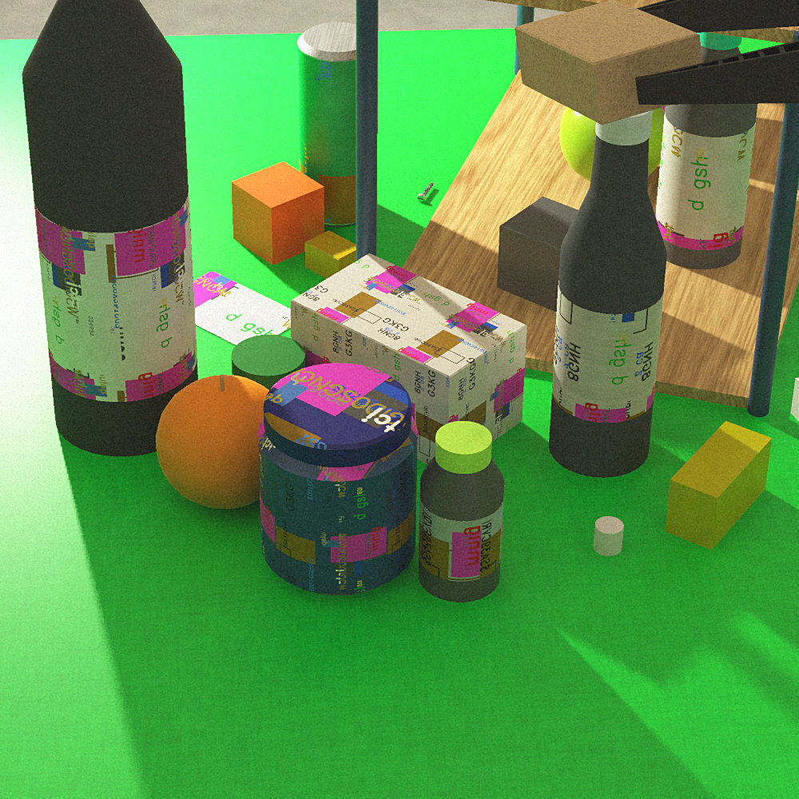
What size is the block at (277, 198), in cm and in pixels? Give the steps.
Real size ≈ 6.9 cm
Edge pixels: (276, 164), (280, 261)
Size in pixels = √((280 − 276)² + (261 − 164)²) = 97 px
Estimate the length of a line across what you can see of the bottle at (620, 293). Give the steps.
Real size ≈ 5.9 cm
Edge pixels: (558, 289), (662, 296)
Size in pixels = √((662 − 558)² + (296 − 289)²) = 104 px
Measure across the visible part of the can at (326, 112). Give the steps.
Real size ≈ 13.9 cm
Edge pixels: (326, 23), (327, 225)
Size in pixels = √((327 − 326)² + (225 − 23)²) = 202 px
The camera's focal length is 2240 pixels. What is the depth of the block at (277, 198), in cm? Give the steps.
Depth = focal length × real size ÷ size in pixels = 2240 × 6.9 ÷ 97 = 159.3 cm
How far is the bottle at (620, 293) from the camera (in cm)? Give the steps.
Depth = focal length × real size ÷ size in pixels = 2240 × 5.9 ÷ 104 = 127.1 cm
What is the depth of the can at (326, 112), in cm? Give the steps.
Depth = focal length × real size ÷ size in pixels = 2240 × 13.9 ÷ 202 = 154.1 cm
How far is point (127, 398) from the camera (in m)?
1.308
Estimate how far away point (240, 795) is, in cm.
110.6
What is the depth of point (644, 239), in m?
1.239
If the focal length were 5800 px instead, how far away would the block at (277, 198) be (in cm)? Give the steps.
Depth = focal length × real size ÷ size in pixels = 5800 × 6.9 ÷ 97 = 412.6 cm
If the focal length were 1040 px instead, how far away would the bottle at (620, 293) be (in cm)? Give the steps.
Depth = focal length × real size ÷ size in pixels = 1040 × 5.9 ÷ 104 = 59.0 cm
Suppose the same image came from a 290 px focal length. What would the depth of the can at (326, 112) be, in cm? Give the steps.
Depth = focal length × real size ÷ size in pixels = 290 × 13.9 ÷ 202 = 20.0 cm
